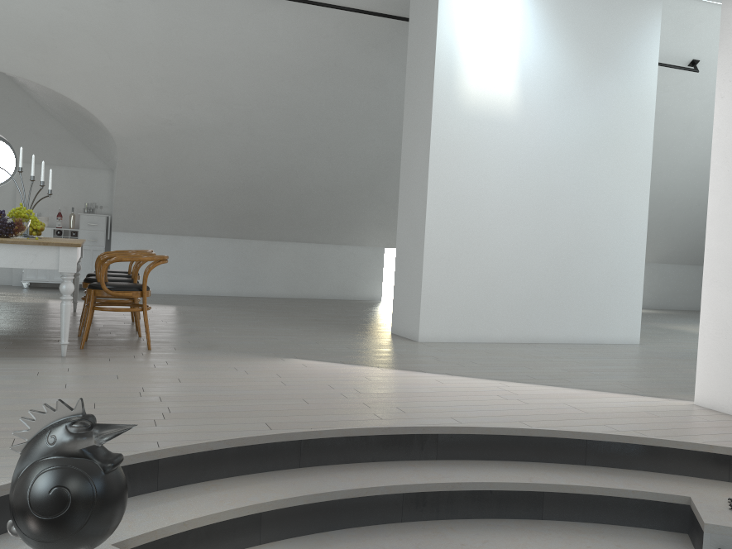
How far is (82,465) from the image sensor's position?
6.91 feet

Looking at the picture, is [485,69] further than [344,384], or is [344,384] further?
[485,69]

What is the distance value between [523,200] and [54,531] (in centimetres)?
611

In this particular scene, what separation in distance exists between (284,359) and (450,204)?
8.25 feet

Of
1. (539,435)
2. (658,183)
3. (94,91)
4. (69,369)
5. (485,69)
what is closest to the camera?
(539,435)

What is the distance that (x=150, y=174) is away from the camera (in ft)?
32.8

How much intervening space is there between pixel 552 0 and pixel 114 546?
6.76 meters

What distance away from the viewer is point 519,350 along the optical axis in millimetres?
6942

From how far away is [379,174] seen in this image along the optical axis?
10790mm

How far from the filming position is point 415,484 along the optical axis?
3333 mm

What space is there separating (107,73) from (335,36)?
2.68 m

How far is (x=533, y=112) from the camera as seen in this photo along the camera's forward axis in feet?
24.4

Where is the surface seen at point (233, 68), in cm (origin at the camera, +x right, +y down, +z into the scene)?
(-157, -245, 869)

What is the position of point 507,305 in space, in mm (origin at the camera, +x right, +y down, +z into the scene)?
(1435, 314, 7442)

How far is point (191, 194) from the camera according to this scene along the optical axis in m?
10.5

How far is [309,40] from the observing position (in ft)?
27.9

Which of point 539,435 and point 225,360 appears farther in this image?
point 225,360

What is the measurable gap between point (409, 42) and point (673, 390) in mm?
4413

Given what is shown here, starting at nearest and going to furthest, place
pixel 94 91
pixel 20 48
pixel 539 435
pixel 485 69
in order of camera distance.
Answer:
pixel 539 435 → pixel 485 69 → pixel 20 48 → pixel 94 91

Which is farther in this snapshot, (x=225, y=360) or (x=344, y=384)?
(x=225, y=360)

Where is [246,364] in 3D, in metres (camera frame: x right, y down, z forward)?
(-0.85, 0.64, 5.27)

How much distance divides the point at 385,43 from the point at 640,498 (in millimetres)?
6622

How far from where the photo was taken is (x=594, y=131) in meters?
7.70
